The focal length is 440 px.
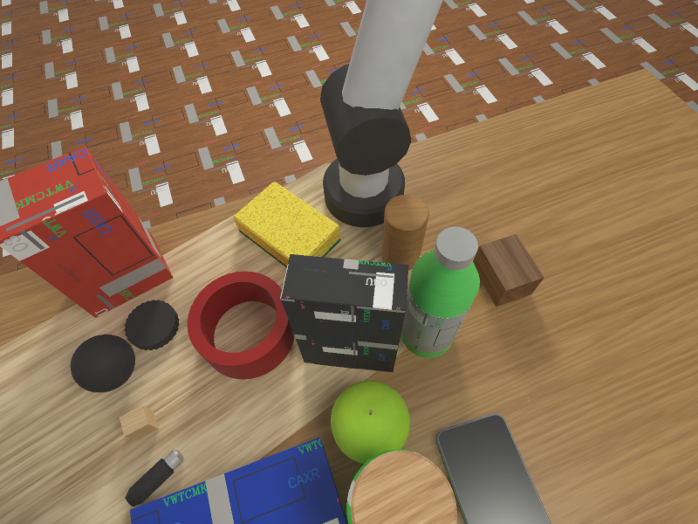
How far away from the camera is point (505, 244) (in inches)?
19.06

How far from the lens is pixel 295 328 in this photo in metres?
0.380

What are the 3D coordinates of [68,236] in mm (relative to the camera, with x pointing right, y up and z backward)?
(-250, 23, -396)

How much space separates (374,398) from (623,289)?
12.62 inches

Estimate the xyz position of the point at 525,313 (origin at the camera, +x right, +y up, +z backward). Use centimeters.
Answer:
(19.4, -5.6, -48.7)

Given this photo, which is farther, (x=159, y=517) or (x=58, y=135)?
(x=58, y=135)

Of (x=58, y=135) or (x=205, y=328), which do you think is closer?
(x=205, y=328)

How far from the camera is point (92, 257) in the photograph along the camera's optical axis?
1.407ft

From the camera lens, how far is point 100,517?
0.400 meters

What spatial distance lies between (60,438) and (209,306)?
18.9 centimetres

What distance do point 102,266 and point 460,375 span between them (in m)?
0.378

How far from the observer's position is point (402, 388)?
0.450 meters

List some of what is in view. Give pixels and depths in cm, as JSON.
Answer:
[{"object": "box", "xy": [345, 310], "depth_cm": 33.3}, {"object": "cylinder", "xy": [404, 230], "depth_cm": 44.2}, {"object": "block", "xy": [139, 423], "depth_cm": 41.5}]

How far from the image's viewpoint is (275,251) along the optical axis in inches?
19.98

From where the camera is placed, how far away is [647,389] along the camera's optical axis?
1.453 ft

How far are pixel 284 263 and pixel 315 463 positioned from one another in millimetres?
219

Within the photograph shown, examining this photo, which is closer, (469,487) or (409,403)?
(469,487)

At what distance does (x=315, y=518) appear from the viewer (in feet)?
1.215
